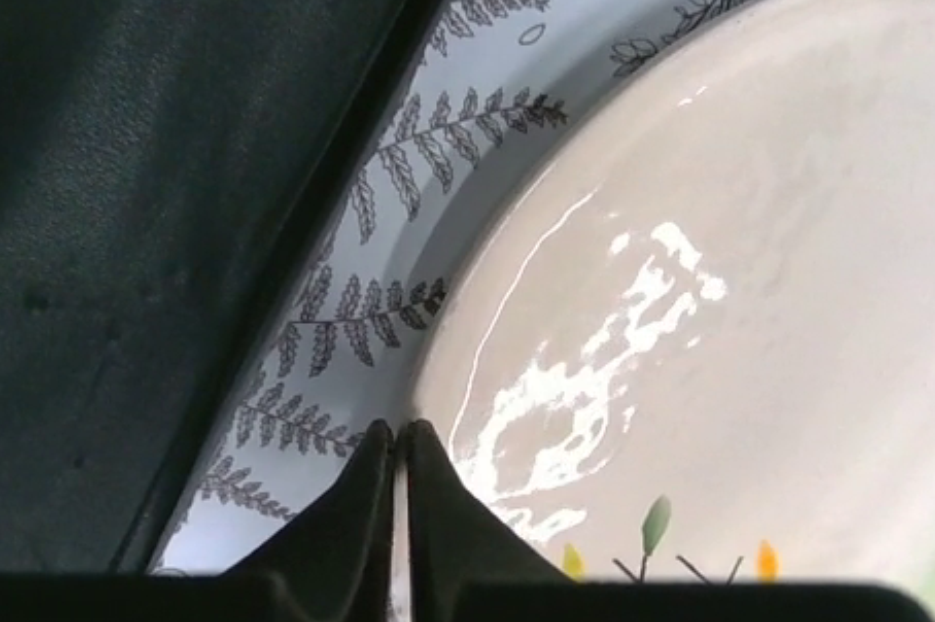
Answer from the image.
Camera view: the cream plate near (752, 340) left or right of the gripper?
For the cream plate near (752, 340), it's right.
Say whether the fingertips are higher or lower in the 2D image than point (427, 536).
In the 2D image, the fingertips appear higher than point (427, 536).
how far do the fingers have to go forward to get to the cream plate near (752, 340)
That'd be 0.9 inches.
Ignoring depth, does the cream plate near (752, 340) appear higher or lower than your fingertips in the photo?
The cream plate near (752, 340) is higher in the photo.
